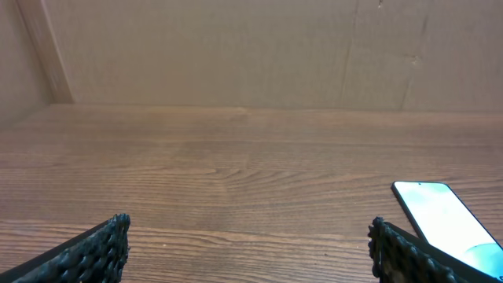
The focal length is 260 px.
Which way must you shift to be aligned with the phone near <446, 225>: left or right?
right
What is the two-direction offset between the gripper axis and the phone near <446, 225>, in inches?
right 9.0 inches and down 5.8 inches
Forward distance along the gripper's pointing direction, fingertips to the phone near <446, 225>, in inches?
6.1 inches
